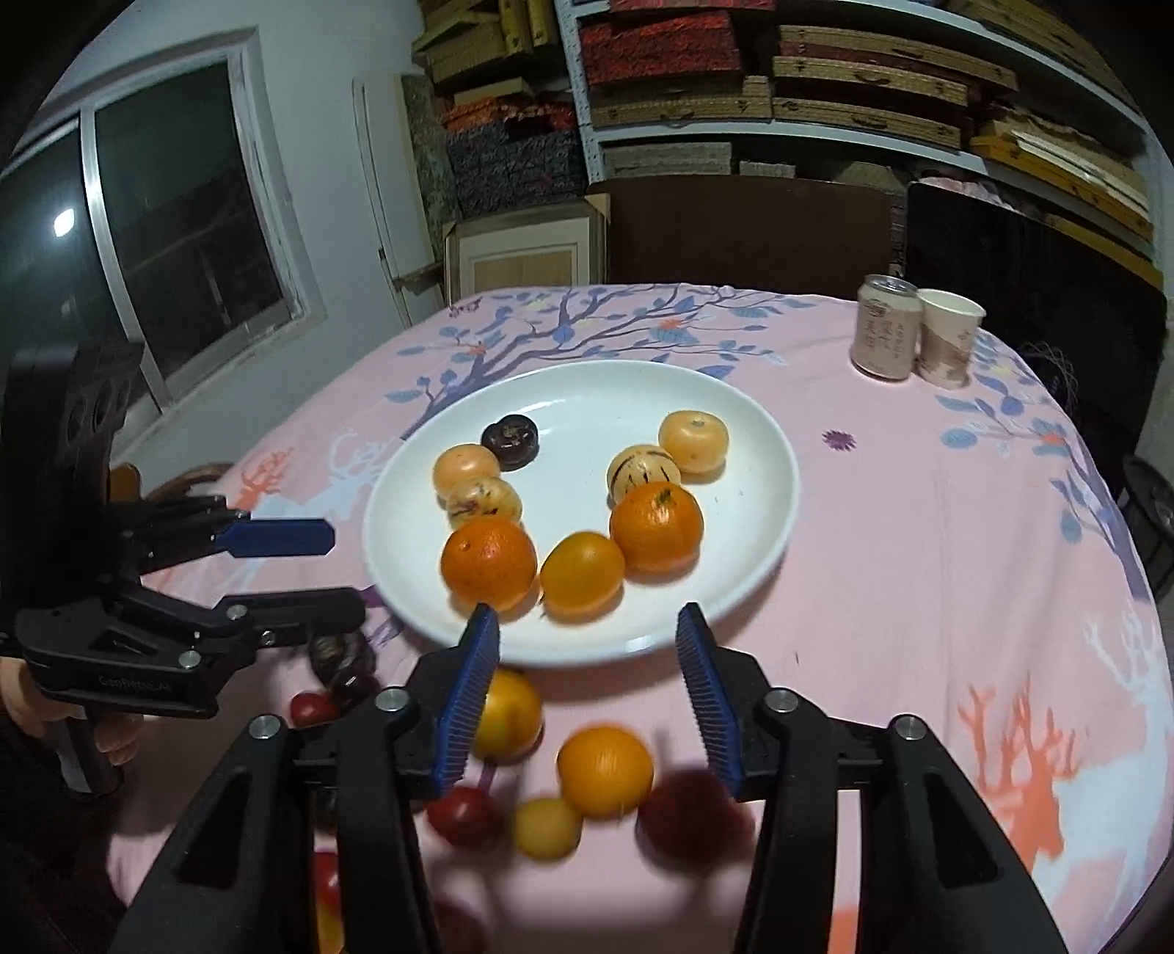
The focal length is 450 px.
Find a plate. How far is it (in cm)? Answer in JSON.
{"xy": [588, 409], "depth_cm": 34.6}
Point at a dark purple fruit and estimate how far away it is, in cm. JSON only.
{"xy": [511, 439], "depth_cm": 30.1}
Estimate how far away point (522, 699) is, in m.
0.163
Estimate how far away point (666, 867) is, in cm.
12.7
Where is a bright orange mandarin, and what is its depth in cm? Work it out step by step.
Pixel: (486, 561)
Edge pixels: (448, 540), (532, 582)
Size in the image = sqrt((532 - 448)^2 + (582 - 540)^2) = 94 px
Actual size: about 4.5 cm
Distance from the camera = focal length * actual size / size in the image = 450 * 4.5 / 94 = 21.5 cm
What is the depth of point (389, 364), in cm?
51.8
